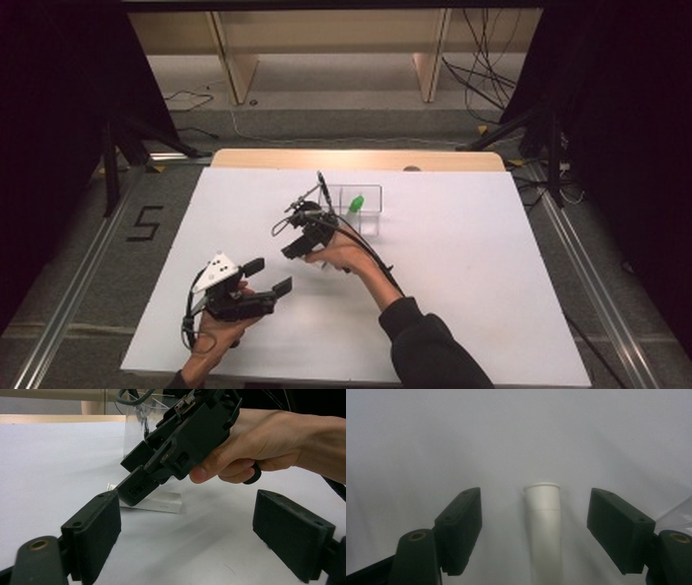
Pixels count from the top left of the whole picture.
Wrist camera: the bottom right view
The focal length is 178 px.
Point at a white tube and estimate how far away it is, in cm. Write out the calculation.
Location: (544, 524)
Edge pixels: (528, 535), (561, 533)
Size in the image = √((561 - 528)² + (535 - 533)²) = 33 px
Actual size ≈ 2.1 cm
Depth = focal length · actual size / size in the image = 178 · 2.1 / 33 = 11.3 cm
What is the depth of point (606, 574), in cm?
11.8
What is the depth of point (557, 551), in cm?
10.9
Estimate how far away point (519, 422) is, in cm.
16.4
